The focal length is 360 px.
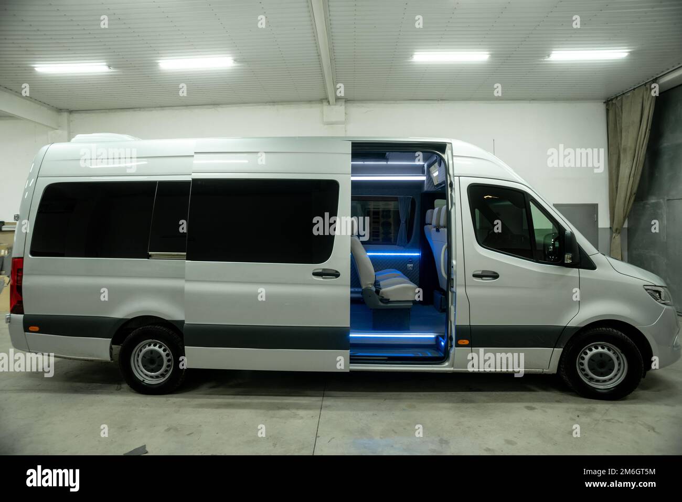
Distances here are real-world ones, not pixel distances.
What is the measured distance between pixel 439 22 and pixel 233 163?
11.8 feet

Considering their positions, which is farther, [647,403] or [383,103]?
[383,103]

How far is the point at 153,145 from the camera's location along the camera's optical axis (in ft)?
10.7

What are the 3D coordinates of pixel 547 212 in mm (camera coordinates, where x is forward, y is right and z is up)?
(3141, 1799, 334)

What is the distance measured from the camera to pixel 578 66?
19.1 ft

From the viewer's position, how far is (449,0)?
434cm

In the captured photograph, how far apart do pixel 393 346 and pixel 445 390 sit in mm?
616

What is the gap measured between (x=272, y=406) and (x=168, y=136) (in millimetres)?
6596

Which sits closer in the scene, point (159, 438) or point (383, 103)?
point (159, 438)

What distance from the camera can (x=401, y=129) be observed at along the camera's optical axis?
7160 millimetres

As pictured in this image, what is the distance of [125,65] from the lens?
19.3 feet

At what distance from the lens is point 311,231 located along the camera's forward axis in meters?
3.07

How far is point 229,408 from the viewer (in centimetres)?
301

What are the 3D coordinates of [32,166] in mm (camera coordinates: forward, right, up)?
(3340, -2856, 788)

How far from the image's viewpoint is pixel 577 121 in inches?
276

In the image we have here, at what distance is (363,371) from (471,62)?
5.09 metres

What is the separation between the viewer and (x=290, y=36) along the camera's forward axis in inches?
202

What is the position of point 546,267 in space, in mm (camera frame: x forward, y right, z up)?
(3061, 1748, -138)

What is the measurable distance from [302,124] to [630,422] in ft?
22.0

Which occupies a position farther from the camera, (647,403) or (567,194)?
(567,194)

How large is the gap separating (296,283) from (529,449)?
2068 millimetres
